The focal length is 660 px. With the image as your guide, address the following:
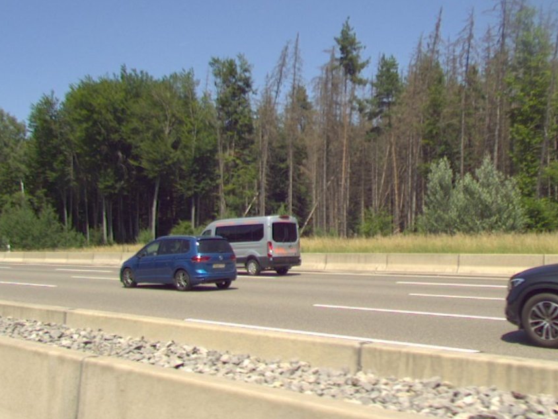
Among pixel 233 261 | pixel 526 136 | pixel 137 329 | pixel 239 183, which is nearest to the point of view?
pixel 137 329

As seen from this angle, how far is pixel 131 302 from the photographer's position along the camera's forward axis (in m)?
16.9

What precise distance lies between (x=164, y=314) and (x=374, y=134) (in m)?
56.0

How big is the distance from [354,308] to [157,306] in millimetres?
4755

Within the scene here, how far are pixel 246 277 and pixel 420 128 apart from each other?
1897 inches

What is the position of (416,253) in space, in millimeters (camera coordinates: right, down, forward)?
(6795, 2108, 32143)

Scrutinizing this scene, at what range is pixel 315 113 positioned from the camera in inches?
2752

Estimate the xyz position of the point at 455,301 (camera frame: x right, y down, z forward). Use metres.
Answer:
(4.23, 2.13, 15.48)

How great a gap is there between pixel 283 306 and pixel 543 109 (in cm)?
4254

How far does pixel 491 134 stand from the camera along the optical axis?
2366 inches

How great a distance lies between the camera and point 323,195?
2774 inches

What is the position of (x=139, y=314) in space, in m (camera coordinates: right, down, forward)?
(-2.90, 2.13, 13.91)

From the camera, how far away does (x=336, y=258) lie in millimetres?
30520

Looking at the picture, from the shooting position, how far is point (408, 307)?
1411 cm

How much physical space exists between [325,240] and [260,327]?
1645cm

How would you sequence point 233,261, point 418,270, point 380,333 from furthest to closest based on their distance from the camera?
point 418,270 > point 233,261 > point 380,333

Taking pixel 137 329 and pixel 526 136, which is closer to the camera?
pixel 137 329

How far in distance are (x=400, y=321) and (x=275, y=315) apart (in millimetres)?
2579

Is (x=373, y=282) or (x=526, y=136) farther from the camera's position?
(x=526, y=136)

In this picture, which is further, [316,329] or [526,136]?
[526,136]

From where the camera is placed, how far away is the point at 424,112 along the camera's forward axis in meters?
63.0

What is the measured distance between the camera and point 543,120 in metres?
50.4

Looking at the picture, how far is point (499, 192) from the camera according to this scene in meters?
42.7
